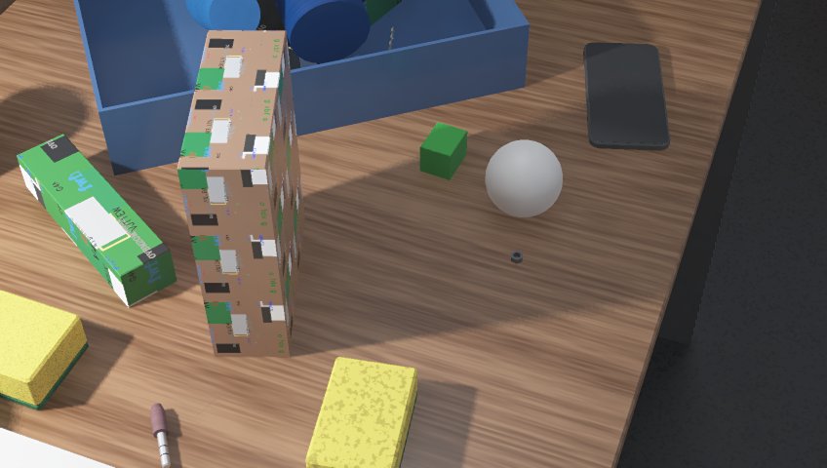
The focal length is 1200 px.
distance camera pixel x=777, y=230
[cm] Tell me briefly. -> Roughly 222.4 centimeters from the viewpoint.
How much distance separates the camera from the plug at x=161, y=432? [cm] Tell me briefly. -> Its depth is about 88.4 centimeters.
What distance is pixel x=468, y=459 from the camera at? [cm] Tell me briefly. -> 87.6 centimeters from the camera.
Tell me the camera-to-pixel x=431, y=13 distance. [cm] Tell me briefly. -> About 125.7 centimeters.
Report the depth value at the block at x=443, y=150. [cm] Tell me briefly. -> Its depth is about 106.6 centimeters.
